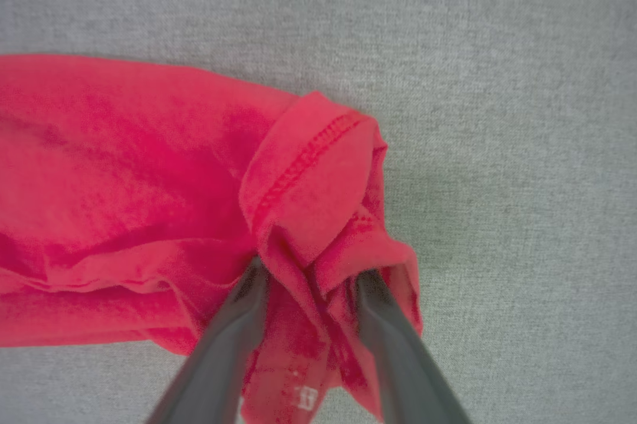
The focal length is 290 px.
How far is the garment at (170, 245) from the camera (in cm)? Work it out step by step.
Actual size ≈ 12.7 cm
Endpoints: (160, 345), (188, 68)
Size in the image = √((188 − 160)² + (345 − 68)²) = 278 px
Distance = focal length × actual size ÷ size in the image = 290 × 12.7 ÷ 278 = 13.2 cm
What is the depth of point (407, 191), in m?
0.124
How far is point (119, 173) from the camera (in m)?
0.123
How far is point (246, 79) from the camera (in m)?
0.115
